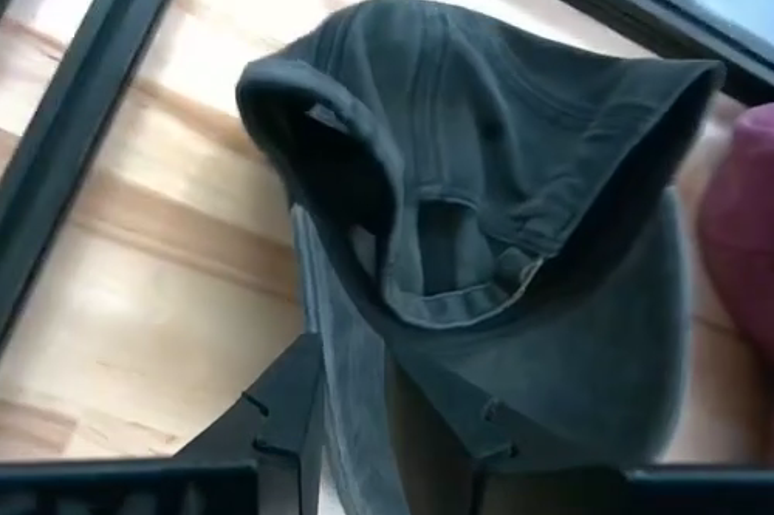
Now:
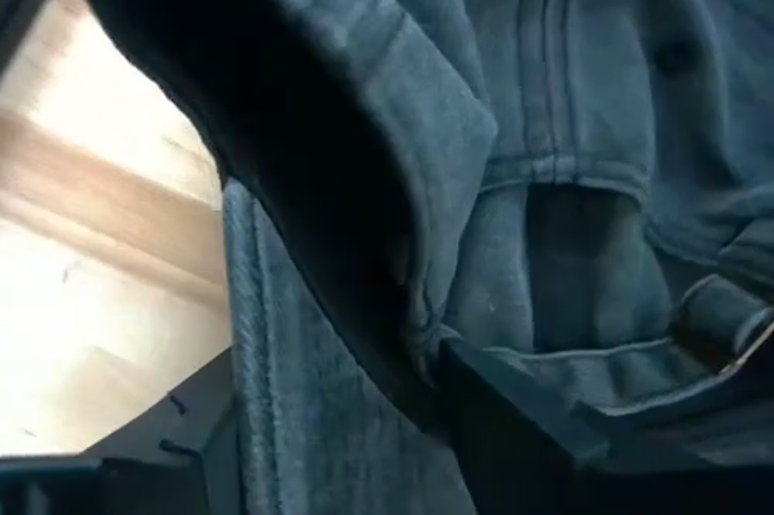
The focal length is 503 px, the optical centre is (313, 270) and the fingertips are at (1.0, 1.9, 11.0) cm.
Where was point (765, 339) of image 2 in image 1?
[532, 278]
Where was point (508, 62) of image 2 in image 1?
[405, 134]
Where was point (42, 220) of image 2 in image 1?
[138, 241]
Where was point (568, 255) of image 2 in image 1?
[440, 239]
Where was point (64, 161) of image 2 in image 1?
[148, 203]
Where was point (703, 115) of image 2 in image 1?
[507, 162]
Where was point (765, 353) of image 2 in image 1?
[533, 284]
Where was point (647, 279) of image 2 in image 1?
[481, 250]
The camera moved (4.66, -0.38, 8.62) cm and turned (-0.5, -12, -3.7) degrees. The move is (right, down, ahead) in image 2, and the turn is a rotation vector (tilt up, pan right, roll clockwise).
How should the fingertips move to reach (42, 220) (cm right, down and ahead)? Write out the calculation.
Same point in image 1: (138, 241)
Lens distortion: small
With the camera's turn undone = (138, 241) rotated by (0.5, 12, 3.7) degrees = (252, 231)
Shift in x = 252 - 42 = 210 px
Pixels from centre = 252 - 313 = -61 px
Depth = (focal length * move right - pixels from centre * move ahead) / shift = (503 * 4.66 - (-61) * 8.62) / 210 = (2343.98 - (-525.82)) / 210 = 2869.8 / 210 = 13.7 cm
Right of the camera = (x - centre x) * depth / focal length = (42 - 313) * 13.7 / 503 = -7.4 cm
Down from the camera = (y - centre y) * depth / focal length = (220 - 270) * 13.7 / 503 = -1.4 cm
Offset = (right, down, depth) - fingertips = (-7.4, -1.4, 13.7) - (1.0, 1.9, 11.0) = (-8.4, -3.3, 2.7) cm
Is that point where the fingertips would close? no
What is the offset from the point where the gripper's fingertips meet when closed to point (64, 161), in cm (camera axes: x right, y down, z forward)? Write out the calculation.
Same point in image 1: (148, 203)
Lens distortion: small
With the camera's turn undone = (148, 203) rotated by (0.5, 12, 3.7) degrees = (263, 195)
Shift in x = 263 - 64 = 199 px
Pixels from centre = 263 - 313 = -50 px
Depth = (focal length * move right - pixels from centre * move ahead) / shift = (503 * 4.66 - (-50) * 8.62) / 199 = (2343.98 - (-431)) / 199 = 2774.98 / 199 = 13.9 cm
Right of the camera = (x - centre x) * depth / focal length = (64 - 313) * 13.9 / 503 = -6.9 cm
Down from the camera = (y - centre y) * depth / focal length = (161 - 270) * 13.9 / 503 = -3.0 cm
Offset = (right, down, depth) - fingertips = (-6.9, -3.0, 13.9) - (1.0, 1.9, 11.0) = (-7.9, -4.9, 2.9) cm
Is that point where the fingertips would close? no
